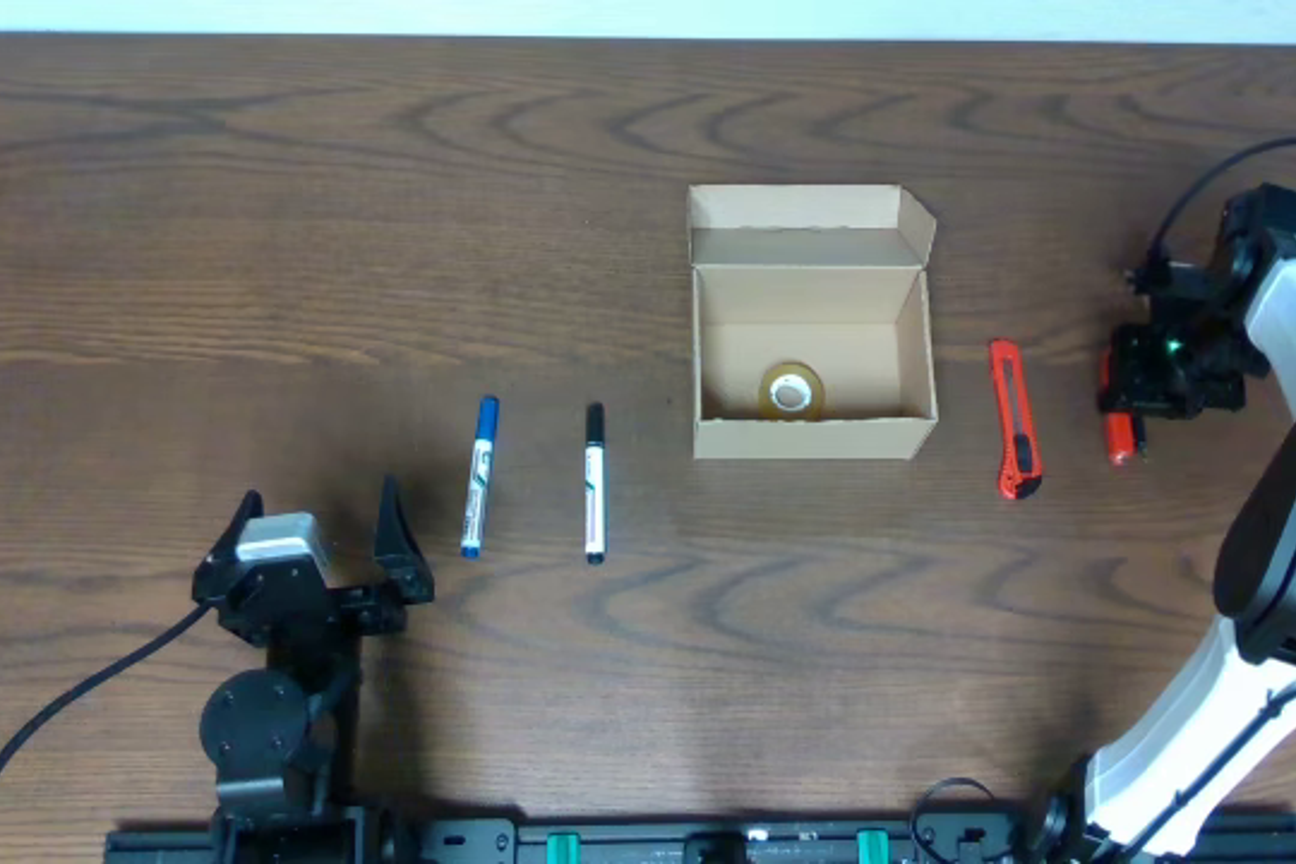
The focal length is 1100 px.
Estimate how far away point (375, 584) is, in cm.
68.3
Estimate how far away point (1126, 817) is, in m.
0.659
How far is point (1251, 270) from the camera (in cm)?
69.5
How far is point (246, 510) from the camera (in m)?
0.729
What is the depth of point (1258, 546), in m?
0.533
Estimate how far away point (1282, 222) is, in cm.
75.7
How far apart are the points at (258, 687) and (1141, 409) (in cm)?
66.2
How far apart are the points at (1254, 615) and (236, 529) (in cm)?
59.8
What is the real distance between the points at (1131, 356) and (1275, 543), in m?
0.364
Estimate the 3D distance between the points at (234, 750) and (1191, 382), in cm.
68.8
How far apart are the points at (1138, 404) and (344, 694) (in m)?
0.616
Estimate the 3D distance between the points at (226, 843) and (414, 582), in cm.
18.4
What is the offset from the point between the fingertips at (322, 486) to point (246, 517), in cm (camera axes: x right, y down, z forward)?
-4.3, 2.0, -2.3
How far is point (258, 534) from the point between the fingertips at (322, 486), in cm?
5.4
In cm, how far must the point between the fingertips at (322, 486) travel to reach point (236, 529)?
6.3
